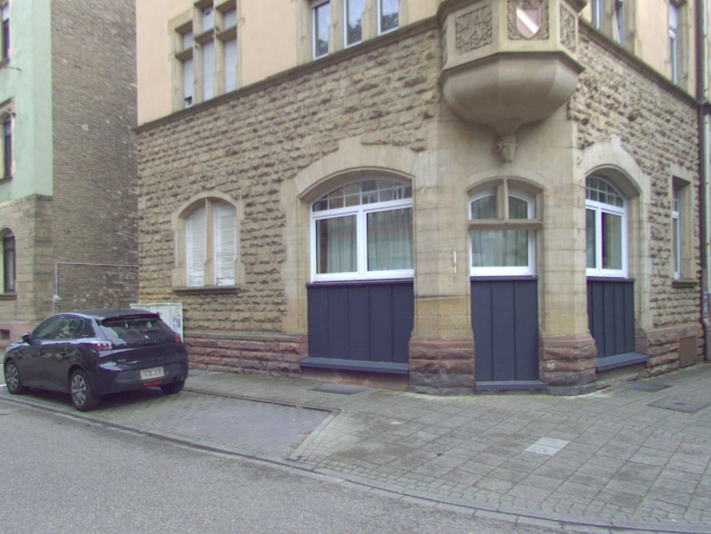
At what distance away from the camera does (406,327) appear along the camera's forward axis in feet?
28.6

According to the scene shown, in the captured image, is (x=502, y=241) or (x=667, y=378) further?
(x=667, y=378)

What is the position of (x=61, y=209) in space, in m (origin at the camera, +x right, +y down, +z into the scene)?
(-9.03, -1.73, 16.98)

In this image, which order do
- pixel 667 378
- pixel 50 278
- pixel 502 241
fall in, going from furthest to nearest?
pixel 50 278 > pixel 667 378 > pixel 502 241

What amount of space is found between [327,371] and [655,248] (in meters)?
6.33

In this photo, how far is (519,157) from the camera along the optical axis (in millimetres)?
8463

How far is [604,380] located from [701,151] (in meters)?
6.56

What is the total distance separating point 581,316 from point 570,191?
176cm

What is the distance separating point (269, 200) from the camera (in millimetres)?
10437

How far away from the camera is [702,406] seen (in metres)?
7.60

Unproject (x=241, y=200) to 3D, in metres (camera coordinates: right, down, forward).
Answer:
(-2.19, -1.23, 10.85)

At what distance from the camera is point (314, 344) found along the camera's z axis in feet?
32.5

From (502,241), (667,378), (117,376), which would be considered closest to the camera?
(117,376)

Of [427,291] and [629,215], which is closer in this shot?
[427,291]

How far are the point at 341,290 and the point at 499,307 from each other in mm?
2612

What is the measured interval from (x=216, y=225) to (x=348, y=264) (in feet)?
10.6

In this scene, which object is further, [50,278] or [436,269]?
[50,278]

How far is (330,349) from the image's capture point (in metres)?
9.77

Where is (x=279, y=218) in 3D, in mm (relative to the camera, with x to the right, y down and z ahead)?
(-1391, -856, 10239)

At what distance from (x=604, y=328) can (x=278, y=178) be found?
6021 mm

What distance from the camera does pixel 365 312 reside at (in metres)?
9.20

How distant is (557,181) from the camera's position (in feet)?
27.6

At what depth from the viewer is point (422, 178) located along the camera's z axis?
847 centimetres
